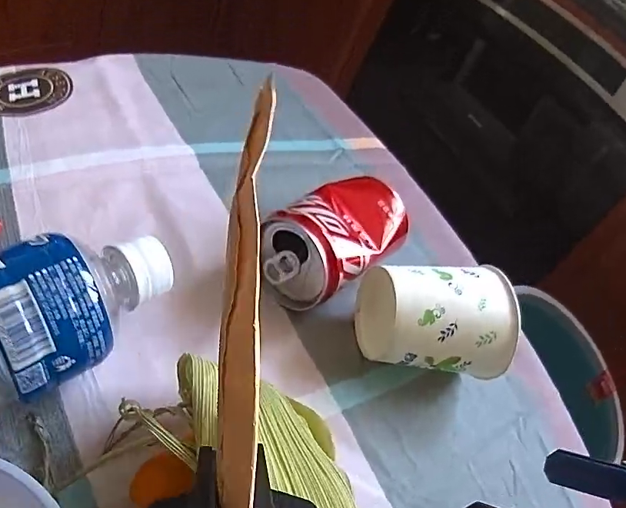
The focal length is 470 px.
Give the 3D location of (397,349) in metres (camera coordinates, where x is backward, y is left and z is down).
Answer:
(-0.243, -0.045, 0.048)

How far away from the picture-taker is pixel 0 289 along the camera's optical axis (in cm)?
14.3

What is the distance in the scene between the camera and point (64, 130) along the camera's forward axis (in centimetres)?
30.7

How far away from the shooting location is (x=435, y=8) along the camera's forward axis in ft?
2.78

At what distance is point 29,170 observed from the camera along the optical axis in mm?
268

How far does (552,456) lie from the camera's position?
21.5 centimetres

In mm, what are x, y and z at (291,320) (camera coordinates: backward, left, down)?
(-268, 12, 38)

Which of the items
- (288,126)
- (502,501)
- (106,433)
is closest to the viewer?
(106,433)

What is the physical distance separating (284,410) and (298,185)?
0.21 m

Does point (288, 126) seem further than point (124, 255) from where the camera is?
Yes

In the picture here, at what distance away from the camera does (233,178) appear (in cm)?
33.4

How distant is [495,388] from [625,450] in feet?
2.21

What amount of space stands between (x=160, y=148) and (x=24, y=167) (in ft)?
0.33

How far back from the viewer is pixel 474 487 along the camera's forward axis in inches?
9.50

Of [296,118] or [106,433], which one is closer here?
[106,433]

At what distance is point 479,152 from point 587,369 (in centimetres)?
48.9

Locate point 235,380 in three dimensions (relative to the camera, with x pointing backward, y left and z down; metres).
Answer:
(-0.097, 0.016, 0.027)

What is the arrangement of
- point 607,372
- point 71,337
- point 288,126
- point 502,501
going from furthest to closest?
point 607,372 → point 288,126 → point 502,501 → point 71,337

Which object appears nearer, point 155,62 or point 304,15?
point 155,62

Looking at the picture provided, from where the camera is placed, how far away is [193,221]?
0.29m

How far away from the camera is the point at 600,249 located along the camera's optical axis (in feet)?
2.34

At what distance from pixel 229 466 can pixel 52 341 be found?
100 millimetres

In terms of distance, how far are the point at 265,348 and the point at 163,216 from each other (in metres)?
0.11
